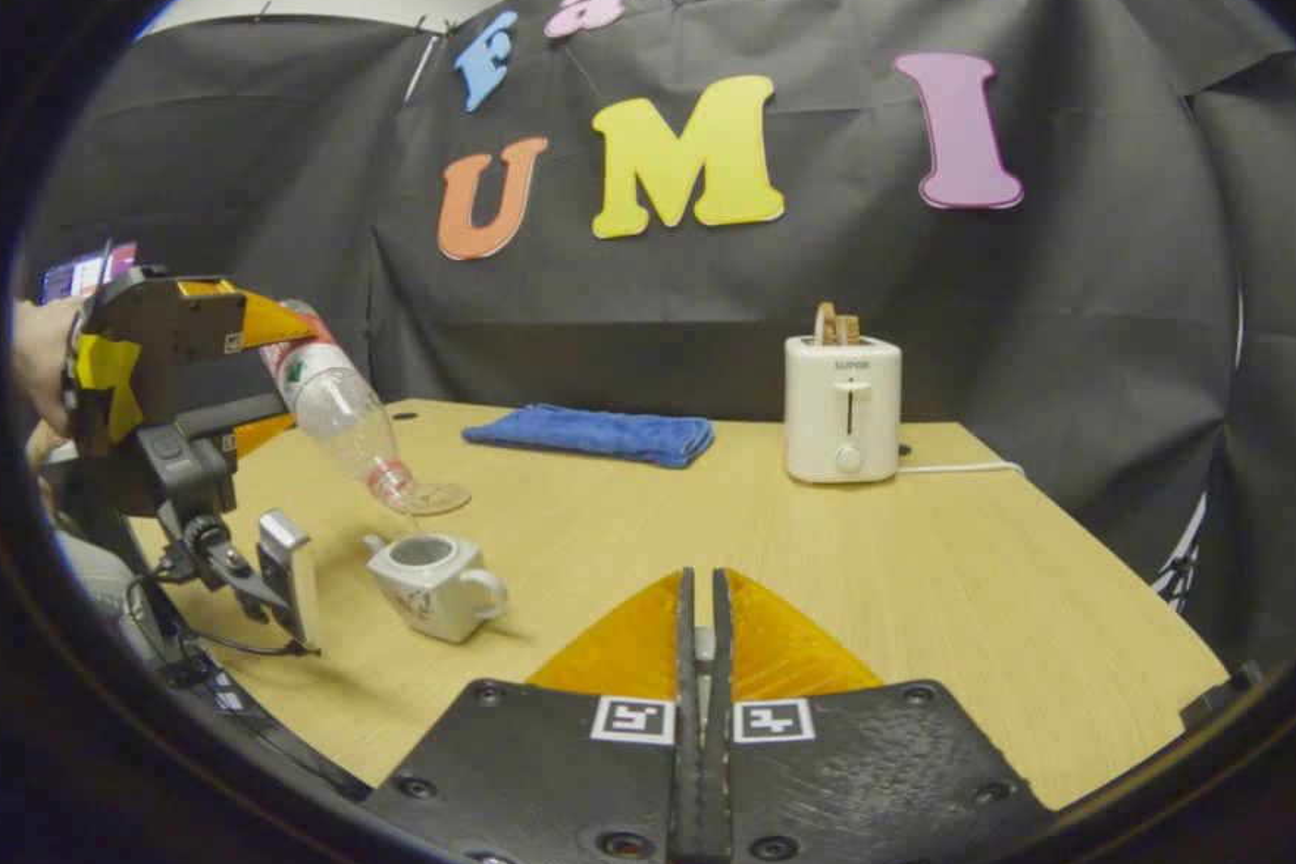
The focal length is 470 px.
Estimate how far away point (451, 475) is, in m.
0.502
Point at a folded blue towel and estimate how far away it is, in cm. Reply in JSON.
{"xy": [589, 431], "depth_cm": 63.8}
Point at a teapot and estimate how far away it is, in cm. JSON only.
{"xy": [435, 578], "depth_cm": 19.7}
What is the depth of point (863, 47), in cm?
57.8
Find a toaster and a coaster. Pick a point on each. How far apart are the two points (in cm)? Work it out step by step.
Toaster: at (842, 409), depth ~ 46.7 cm
Coaster: at (435, 498), depth ~ 41.8 cm
Gap in the image plane ~ 44.1 cm
Depth gap = 46.7 - 41.8 = 4.9 cm
Total distance = sqrt(gap in the image plane**2 + depth gap**2) = sqrt(44.1**2 + 4.9**2) = 44.4 cm
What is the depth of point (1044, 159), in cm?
49.6
